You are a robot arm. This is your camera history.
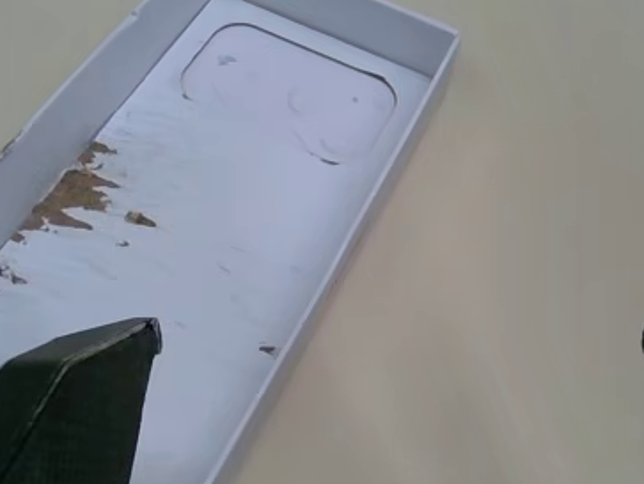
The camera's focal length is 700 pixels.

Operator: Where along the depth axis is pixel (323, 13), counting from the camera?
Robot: Approximately 0.274 metres.
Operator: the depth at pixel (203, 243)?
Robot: Around 0.230 metres.
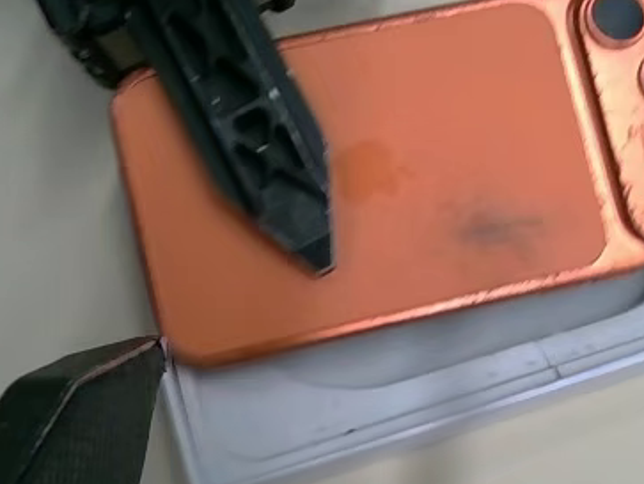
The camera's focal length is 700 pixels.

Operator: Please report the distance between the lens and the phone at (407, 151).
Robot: It's 0.174 metres away.
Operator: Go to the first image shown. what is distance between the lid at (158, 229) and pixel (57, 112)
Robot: That's roughly 0.048 metres.
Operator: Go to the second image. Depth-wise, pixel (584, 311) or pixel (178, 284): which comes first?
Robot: Pixel (178, 284), I think.
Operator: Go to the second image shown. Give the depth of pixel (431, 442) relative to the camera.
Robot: Pixel (431, 442) sits about 0.181 metres away.
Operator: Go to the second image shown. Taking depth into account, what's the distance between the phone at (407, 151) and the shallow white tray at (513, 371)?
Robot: Around 0.066 metres.
